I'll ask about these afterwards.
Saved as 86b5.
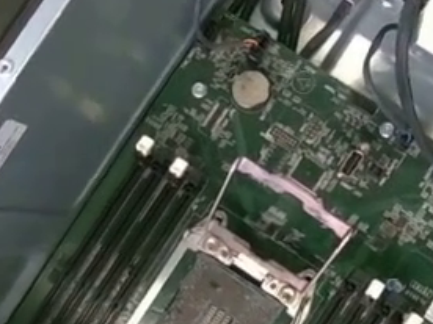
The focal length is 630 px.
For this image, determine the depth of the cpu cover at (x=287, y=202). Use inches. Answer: About 12.7 in
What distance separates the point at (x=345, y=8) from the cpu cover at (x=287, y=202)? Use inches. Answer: About 4.5 in
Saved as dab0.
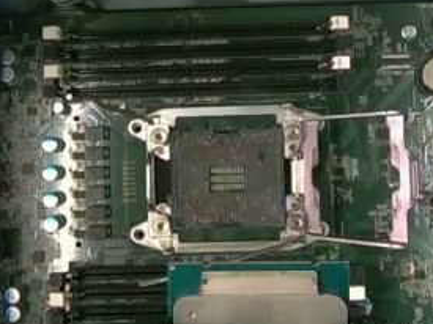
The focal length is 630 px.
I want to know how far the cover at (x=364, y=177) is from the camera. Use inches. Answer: About 12.9 in
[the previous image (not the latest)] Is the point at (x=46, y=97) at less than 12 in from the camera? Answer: Yes
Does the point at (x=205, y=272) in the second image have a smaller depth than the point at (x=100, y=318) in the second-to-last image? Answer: Yes
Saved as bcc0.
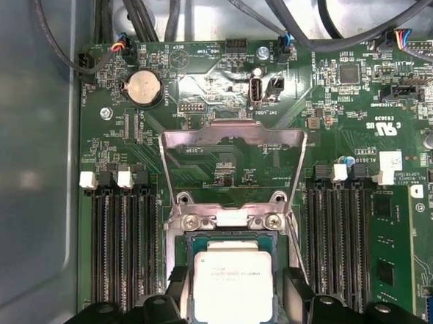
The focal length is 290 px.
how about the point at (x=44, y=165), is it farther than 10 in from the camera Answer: No
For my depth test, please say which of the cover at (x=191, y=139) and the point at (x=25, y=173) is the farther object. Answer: The cover at (x=191, y=139)
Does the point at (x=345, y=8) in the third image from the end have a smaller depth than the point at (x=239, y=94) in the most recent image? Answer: No
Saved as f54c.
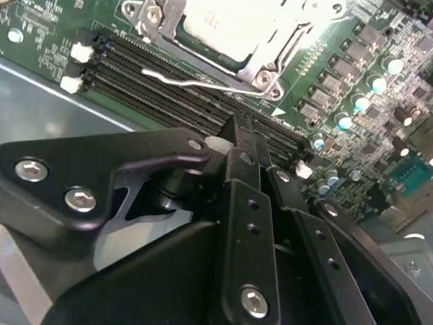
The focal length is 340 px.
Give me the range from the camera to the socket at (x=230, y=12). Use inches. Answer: About 6.8 in
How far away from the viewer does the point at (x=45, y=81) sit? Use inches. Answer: About 8.0 in
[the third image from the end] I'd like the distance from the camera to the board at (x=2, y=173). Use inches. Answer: About 13.1 in
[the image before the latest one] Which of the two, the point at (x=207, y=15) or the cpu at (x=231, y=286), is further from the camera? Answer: The point at (x=207, y=15)
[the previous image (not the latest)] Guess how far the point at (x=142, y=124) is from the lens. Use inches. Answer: About 6.9 in
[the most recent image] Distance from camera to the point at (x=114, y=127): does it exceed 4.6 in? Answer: Yes
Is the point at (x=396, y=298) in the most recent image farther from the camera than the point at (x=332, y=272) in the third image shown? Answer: No
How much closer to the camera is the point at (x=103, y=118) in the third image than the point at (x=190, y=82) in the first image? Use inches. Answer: 6.3 in
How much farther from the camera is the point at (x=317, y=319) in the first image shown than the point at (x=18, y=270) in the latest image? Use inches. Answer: 9.6 in
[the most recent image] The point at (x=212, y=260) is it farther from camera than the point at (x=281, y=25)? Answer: No
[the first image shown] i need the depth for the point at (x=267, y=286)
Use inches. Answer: About 12.4 in
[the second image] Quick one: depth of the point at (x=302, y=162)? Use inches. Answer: About 12.7 in
